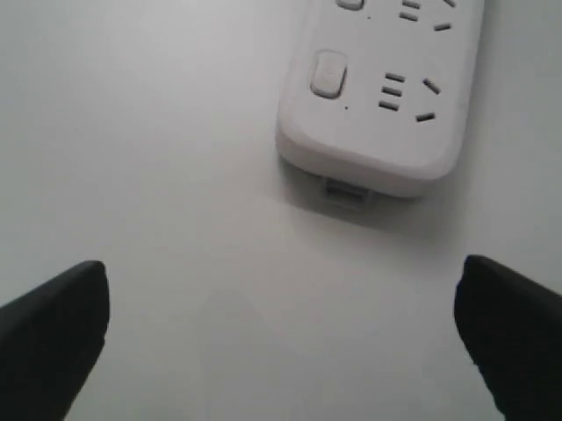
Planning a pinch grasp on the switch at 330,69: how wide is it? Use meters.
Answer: 0.011m
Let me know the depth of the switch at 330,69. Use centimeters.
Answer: 16.1cm
